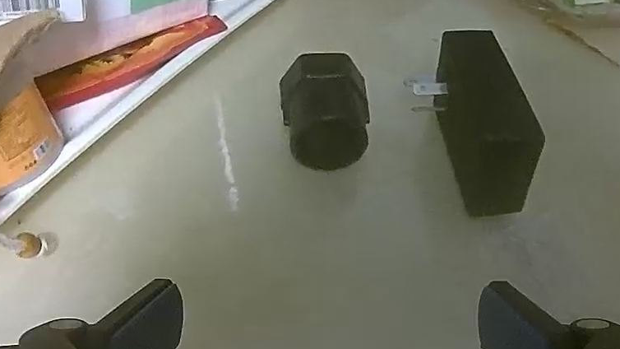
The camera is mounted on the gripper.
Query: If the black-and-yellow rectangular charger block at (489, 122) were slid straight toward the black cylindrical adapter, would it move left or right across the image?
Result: left
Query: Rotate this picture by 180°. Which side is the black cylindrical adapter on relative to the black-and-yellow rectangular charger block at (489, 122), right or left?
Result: right
